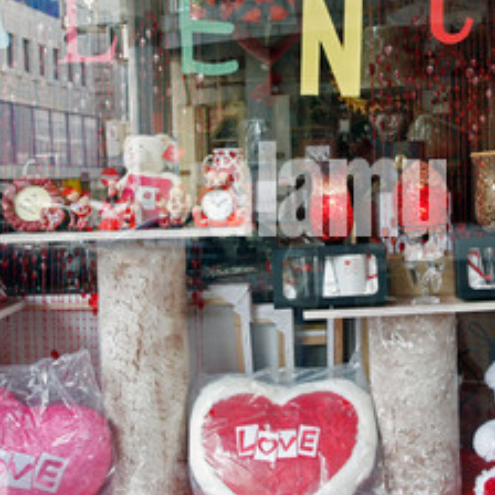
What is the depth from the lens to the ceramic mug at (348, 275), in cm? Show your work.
Opposite edges: (324, 275), (367, 275)
Actual size across the view ~ 14.5 cm
Size in pixels = 367 - 324 = 43 px
Focal length ~ 810 px
Distance from the camera = focal length * actual size / size in pixels = 810 * 14.5 / 43 = 273.1 cm
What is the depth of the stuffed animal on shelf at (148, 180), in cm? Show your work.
Opposite edges: (150, 134), (150, 226)
Actual size across the view ~ 32.0 cm
Size in pixels = 226 - 134 = 92 px
Distance from the camera = focal length * actual size / size in pixels = 810 * 32.0 / 92 = 281.7 cm
